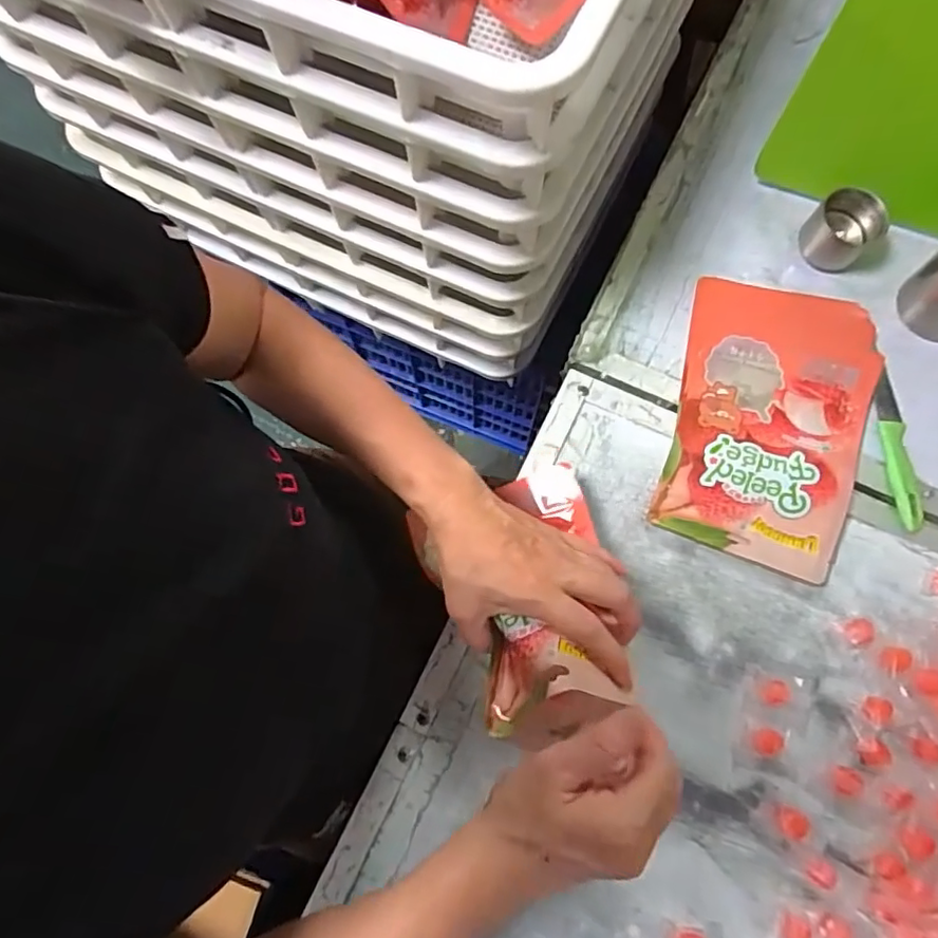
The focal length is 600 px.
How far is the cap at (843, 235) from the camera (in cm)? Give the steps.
Edge pixels: (806, 262), (876, 196)
Actual size ≈ 9.6 cm
Apparent size = √((876 − 806)² + (262 − 196)²) = 96 px
Depth = focal length × actual size ÷ apparent size = 600 × 9.6 ÷ 96 = 60.0 cm
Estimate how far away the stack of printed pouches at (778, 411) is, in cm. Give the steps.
Edge pixels: (796, 291), (741, 558)
Actual size ≈ 25.4 cm
Apparent size = √((796 − 741)² + (558 − 291)²) = 273 px
Depth = focal length × actual size ÷ apparent size = 600 × 25.4 ÷ 273 = 55.8 cm
